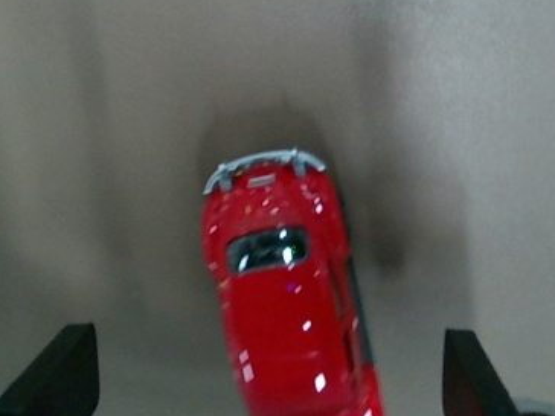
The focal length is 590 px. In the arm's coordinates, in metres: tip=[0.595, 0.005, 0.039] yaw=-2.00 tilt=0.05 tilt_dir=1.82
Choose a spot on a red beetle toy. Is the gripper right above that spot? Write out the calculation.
Red beetle toy: pixel (290, 334)
Going straight down, the gripper lands at: (276, 343)
Error right in the picture ≈ 0.004 m
Error up in the picture ≈ 0.003 m
Picture right, in the arm's axes = (cos(yaw), sin(yaw)) = (cos(-2.00), sin(-2.00)) = (-0.416, -0.909)
Picture up, in the arm's axes = (-sin(yaw), cos(yaw)) = (0.909, -0.416)
Move = error right × picture right + error up × picture up = 0.004 × (-0.416, -0.909) + 0.003 × (0.909, -0.416) = (0.001, -0.005) m
Goal = tip + move = (0.595, 0.005) + (0.001, -0.005) = (0.596, 0.000) m
Distance to move = √(0.001² + (-0.005)²) = 0.005 m
Lined up (within 0.02 m)? 0.005 < 0.02, so yes
